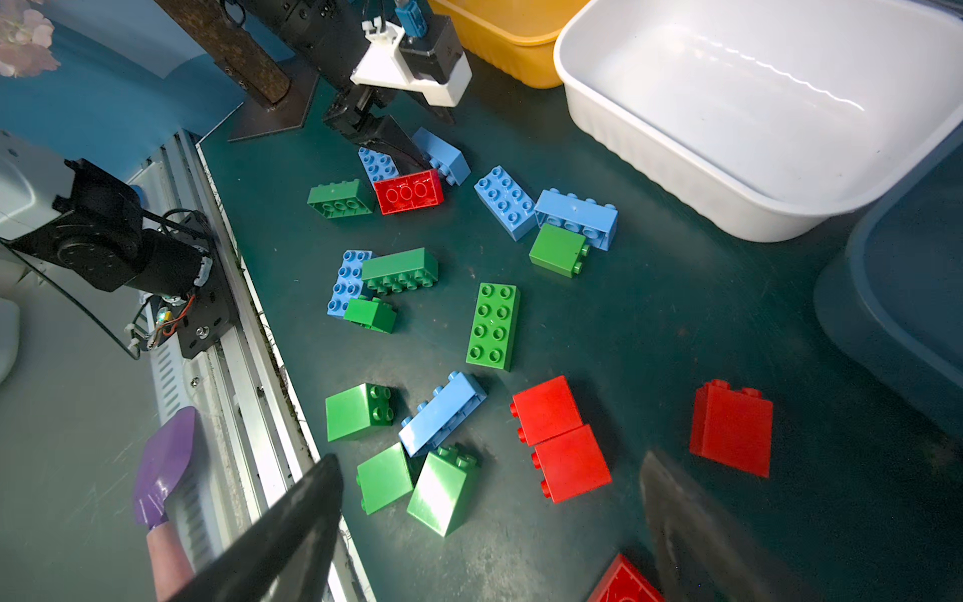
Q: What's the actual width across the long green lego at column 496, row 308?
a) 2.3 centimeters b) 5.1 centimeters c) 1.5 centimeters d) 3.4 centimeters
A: d) 3.4 centimeters
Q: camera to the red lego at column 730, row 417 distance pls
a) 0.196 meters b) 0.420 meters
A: a) 0.196 meters
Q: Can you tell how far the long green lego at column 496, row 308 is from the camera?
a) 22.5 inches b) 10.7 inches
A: b) 10.7 inches
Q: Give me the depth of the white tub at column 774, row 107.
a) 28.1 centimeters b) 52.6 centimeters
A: a) 28.1 centimeters
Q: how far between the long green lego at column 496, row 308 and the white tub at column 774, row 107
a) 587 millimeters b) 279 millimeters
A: b) 279 millimeters
